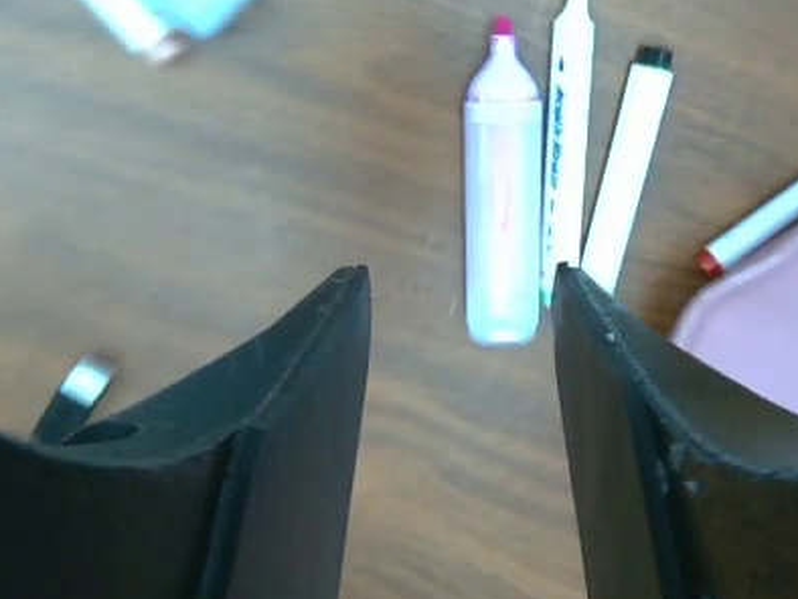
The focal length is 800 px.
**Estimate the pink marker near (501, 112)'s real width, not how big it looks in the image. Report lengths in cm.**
2.3 centimetres

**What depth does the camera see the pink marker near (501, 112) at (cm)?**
24.6 centimetres

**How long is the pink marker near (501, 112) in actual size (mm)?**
104 millimetres

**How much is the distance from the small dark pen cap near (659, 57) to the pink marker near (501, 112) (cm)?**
5.3 centimetres

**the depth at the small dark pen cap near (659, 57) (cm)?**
25.0 centimetres

